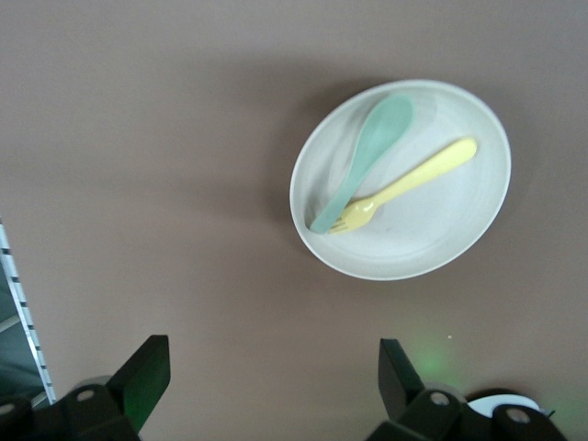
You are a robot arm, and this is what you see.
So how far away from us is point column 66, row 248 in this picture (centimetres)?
38.1 centimetres
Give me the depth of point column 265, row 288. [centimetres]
41.4 centimetres
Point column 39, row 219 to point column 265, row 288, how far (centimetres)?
24.6 centimetres
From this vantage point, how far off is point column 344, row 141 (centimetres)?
32.4 centimetres
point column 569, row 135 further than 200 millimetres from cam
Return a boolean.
True
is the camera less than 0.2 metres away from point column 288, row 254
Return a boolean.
False
